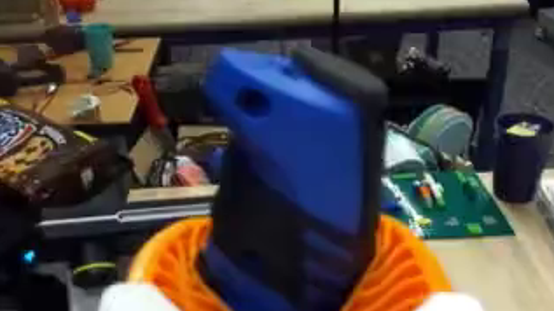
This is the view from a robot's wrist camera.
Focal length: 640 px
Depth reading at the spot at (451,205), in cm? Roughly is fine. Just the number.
85
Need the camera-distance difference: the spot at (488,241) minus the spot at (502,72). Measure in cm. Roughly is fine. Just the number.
-158
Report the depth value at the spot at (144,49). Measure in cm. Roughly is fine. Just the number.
189
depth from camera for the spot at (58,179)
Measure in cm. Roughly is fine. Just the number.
86
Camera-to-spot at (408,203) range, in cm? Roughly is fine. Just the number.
84
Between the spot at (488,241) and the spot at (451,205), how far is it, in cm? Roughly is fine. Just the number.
9
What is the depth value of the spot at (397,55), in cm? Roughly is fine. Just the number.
294
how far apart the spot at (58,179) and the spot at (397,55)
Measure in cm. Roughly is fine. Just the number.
230
